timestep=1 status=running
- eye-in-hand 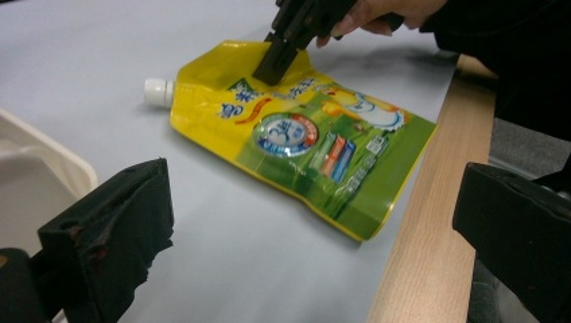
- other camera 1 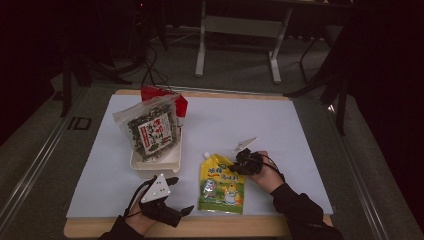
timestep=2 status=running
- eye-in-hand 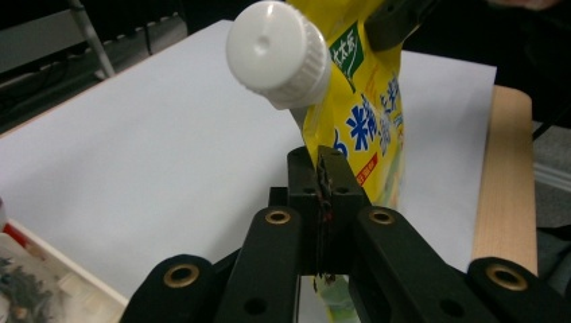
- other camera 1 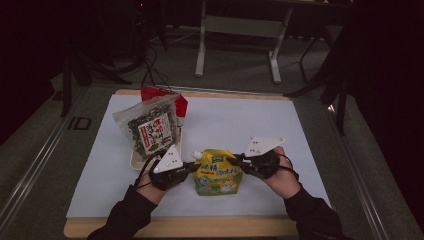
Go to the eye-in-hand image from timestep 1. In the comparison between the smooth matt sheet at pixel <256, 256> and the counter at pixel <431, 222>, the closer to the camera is the smooth matt sheet.
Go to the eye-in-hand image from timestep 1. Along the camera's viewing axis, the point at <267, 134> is 19 centimeters out.
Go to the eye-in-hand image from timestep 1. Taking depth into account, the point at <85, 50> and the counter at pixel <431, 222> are 35 centimeters apart.
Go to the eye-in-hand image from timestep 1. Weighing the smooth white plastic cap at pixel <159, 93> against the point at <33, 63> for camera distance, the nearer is the smooth white plastic cap at pixel <159, 93>.
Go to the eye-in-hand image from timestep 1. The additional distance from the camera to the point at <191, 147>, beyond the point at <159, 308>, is 8 centimeters.
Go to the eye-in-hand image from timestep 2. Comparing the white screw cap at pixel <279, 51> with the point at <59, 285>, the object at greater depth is the point at <59, 285>.
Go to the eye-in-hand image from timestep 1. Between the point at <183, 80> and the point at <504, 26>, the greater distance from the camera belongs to the point at <504, 26>.
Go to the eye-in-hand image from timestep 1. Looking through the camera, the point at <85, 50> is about 29 centimeters away.
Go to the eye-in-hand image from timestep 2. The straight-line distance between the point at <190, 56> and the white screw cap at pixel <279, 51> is 46 centimeters.
